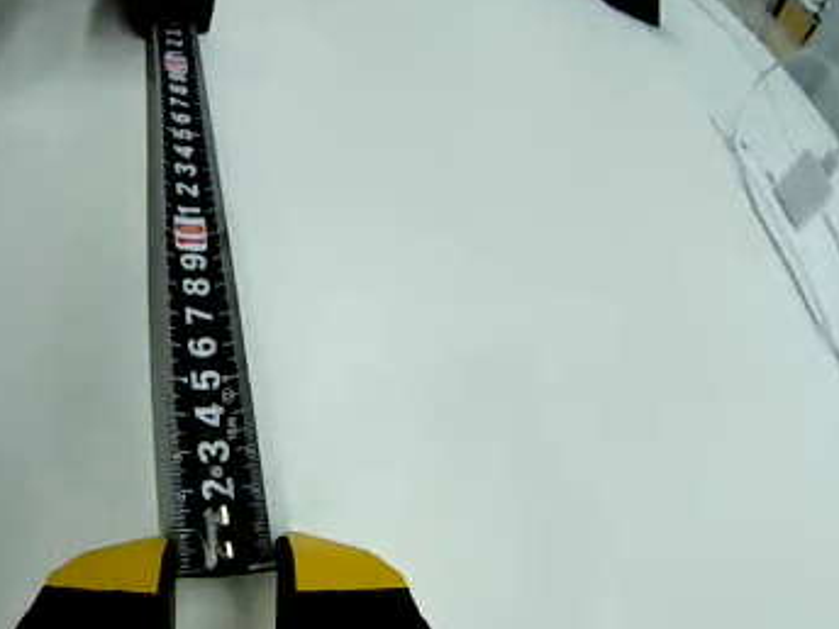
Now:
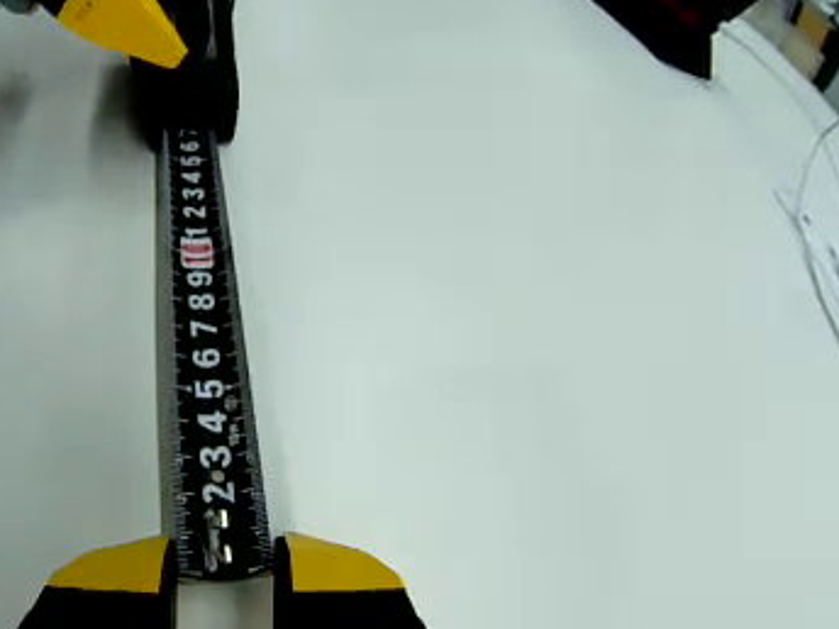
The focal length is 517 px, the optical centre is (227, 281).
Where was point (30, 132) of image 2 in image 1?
[31, 32]
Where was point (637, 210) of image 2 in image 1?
[576, 116]
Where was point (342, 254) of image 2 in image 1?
[308, 121]
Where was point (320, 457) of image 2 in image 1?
[290, 269]
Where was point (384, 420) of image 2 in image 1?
[345, 244]
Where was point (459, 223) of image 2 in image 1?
[410, 105]
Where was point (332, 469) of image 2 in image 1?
[301, 279]
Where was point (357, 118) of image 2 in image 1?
[323, 25]
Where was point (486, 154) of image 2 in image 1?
[437, 59]
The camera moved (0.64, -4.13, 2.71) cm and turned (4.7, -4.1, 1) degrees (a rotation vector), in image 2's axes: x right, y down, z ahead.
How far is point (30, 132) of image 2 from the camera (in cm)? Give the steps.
Same point in image 1: (31, 32)
Lens distortion: too large to triangulate
Depth by eye ≈ 24.2 cm
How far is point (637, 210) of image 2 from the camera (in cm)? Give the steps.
Same point in image 1: (576, 116)
Lens distortion: too large to triangulate
Depth by eye ≈ 19.2 cm
